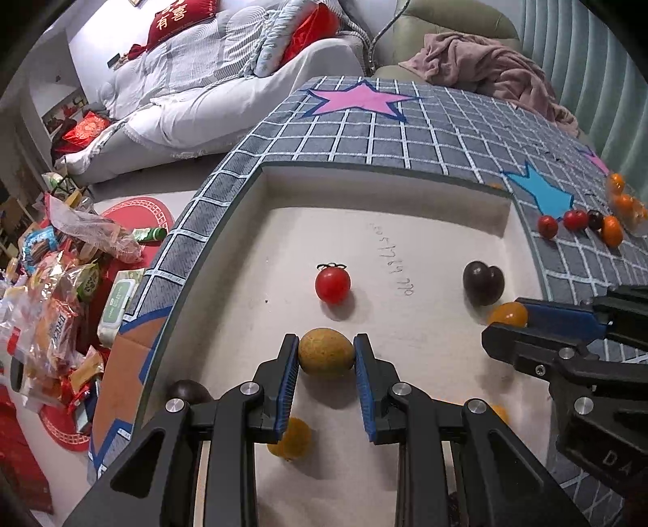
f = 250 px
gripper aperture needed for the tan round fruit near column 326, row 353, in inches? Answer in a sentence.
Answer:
The tan round fruit near column 326, row 353 has a width of 1.0 in.
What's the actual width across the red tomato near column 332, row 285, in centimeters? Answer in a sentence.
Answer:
A grasp on the red tomato near column 332, row 285 requires a jaw opening of about 1.9 cm.
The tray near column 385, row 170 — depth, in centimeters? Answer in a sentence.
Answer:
The estimated depth of the tray near column 385, row 170 from the camera is 16.9 cm.
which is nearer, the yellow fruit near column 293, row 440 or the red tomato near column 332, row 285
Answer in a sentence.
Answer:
Between the red tomato near column 332, row 285 and the yellow fruit near column 293, row 440, the nearer to the camera turns out to be the yellow fruit.
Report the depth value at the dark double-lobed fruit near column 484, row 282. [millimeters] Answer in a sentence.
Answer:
The camera sees the dark double-lobed fruit near column 484, row 282 at a depth of 123 mm.
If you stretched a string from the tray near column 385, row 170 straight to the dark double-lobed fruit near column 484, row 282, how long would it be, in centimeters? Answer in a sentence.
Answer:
From the tray near column 385, row 170 to the dark double-lobed fruit near column 484, row 282 it is 10.5 cm.
